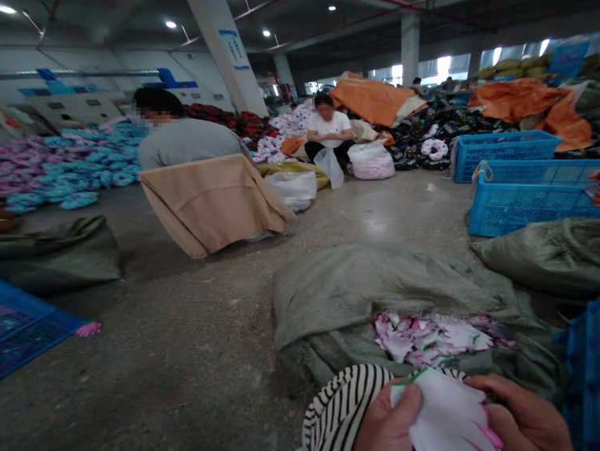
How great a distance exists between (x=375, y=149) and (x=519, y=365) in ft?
7.760

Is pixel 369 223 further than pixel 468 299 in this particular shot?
Yes

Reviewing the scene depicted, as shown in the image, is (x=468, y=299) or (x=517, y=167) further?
(x=517, y=167)

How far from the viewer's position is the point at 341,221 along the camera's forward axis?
1706 millimetres

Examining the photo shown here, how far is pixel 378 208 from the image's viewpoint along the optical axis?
1810 mm

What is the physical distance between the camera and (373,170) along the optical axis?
2232 mm

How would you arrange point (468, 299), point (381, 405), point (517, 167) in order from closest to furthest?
point (381, 405) < point (468, 299) < point (517, 167)

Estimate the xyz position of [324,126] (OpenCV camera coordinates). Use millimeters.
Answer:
(249, -1224, 2367)

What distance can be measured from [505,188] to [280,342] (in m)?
1.243

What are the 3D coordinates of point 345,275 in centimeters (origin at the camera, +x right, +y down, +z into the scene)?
(15.2, 22.1, 79.2)

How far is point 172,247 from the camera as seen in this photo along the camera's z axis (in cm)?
179.3

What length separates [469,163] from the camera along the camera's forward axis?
178.2 cm

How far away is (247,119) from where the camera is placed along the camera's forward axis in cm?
432.4

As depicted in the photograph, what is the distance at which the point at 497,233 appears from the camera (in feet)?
3.722

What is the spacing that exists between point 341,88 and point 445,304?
352.5 centimetres

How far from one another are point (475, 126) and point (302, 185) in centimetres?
222.2

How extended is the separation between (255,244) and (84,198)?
235.9 cm

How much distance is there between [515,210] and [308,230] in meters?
1.193

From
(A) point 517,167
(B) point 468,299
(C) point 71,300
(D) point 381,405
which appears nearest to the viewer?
(D) point 381,405

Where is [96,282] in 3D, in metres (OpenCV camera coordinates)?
(-1.000, 0.395, 1.498)

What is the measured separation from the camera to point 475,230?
1.187 m

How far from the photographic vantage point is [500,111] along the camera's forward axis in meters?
2.288
